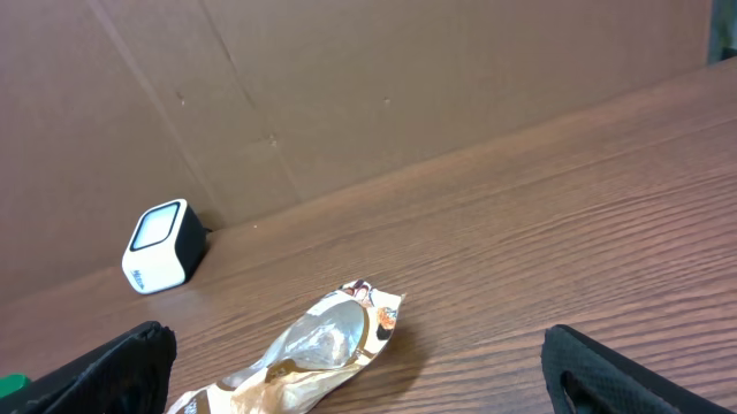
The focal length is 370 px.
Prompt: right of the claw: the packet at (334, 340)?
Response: No

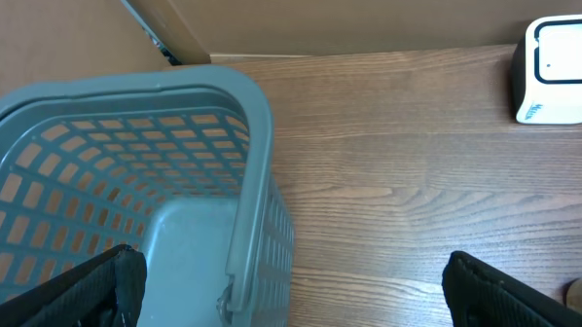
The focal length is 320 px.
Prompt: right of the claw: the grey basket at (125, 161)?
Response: No

